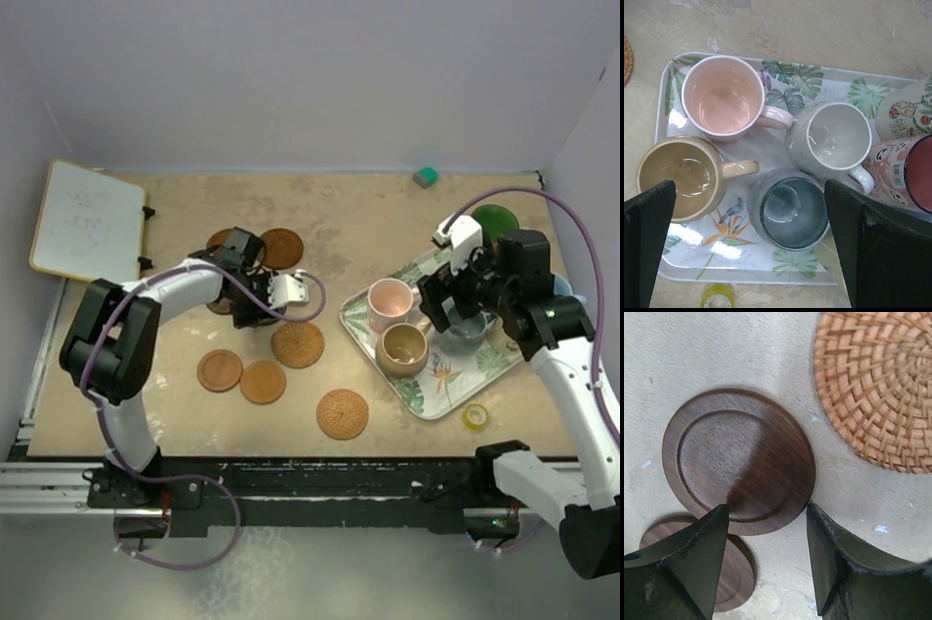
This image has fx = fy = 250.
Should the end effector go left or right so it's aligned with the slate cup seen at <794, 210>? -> right
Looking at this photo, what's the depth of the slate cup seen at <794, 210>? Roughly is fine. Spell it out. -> three hundred fifty-one millimetres
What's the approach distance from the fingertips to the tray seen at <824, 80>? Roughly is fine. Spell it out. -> two hundred forty-two millimetres
